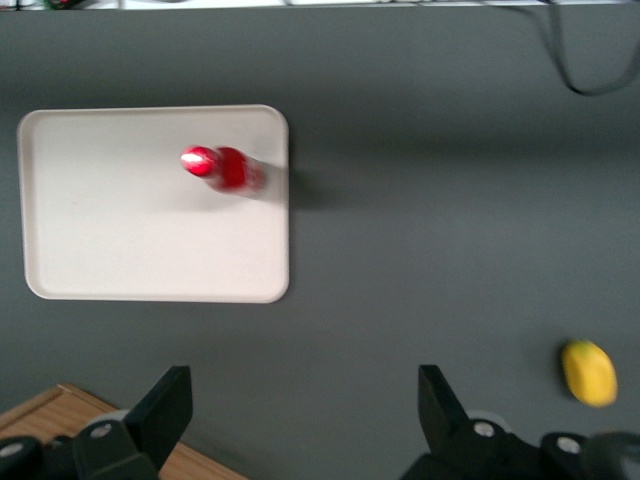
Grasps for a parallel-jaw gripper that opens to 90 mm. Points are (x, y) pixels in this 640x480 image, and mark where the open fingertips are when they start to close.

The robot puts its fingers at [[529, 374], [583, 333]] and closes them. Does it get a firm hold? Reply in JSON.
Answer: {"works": false, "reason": "slips"}

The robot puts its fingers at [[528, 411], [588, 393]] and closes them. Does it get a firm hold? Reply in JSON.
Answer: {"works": false, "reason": "finger_hits_object"}

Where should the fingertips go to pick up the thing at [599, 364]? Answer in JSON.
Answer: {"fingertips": [[552, 378], [614, 362]]}

